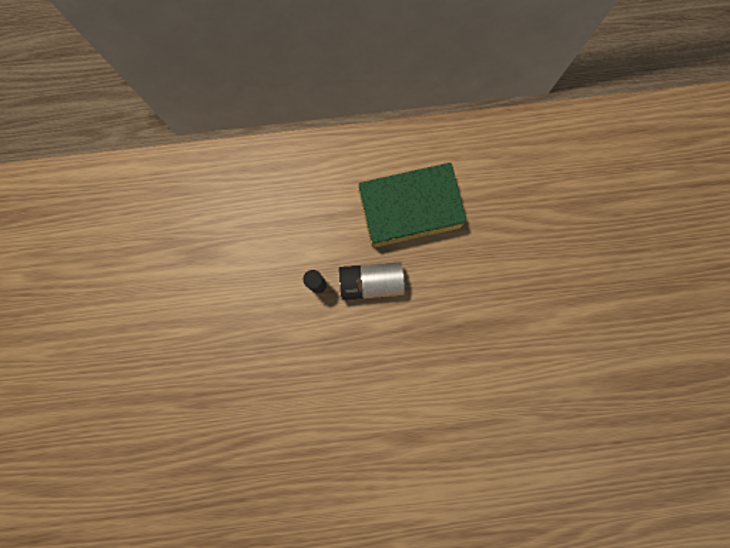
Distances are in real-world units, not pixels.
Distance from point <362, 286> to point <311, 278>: 0.050 meters
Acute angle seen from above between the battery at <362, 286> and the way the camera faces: 87 deg
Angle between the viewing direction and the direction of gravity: 7 deg
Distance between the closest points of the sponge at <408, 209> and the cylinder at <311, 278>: 0.058 meters
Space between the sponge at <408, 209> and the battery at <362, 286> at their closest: 0.019 meters
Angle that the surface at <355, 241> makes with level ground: 0 deg
